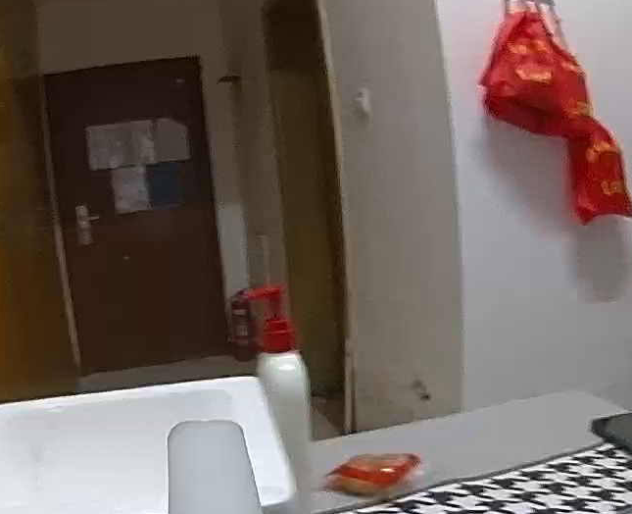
In this photo, of pixel (567, 213) and pixel (74, 319), the one closer to the camera is pixel (567, 213).
The depth at pixel (50, 236) is 10.9 feet.
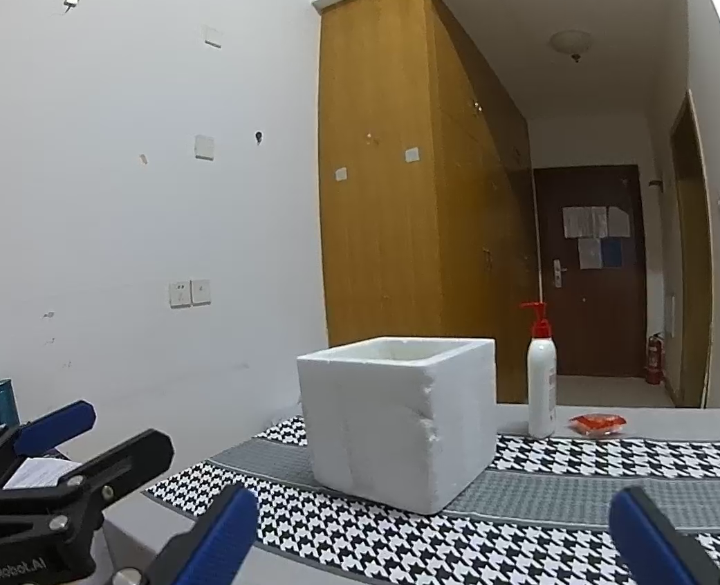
In this photo, of pixel (281, 476) and pixel (471, 574), the one closer to the camera is pixel (471, 574).
The depth at pixel (272, 390) is 5.5 feet.
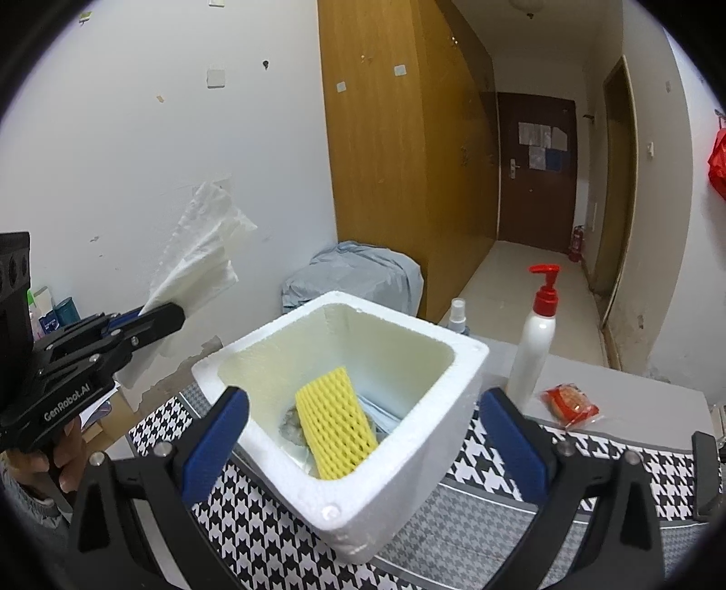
In this photo, of pixel (353, 545) and pixel (531, 513), the one closer to the camera is pixel (353, 545).
The depth at pixel (190, 340) is 3.4 feet.
